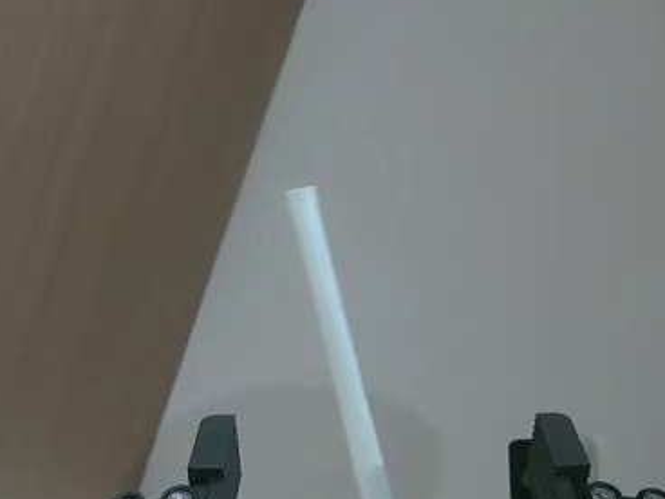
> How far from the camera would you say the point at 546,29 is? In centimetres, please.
77.1 centimetres
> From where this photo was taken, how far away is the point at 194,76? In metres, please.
0.716 metres
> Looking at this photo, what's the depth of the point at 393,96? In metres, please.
0.824 metres
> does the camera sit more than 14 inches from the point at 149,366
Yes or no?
yes
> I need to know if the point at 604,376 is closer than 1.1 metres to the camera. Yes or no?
yes
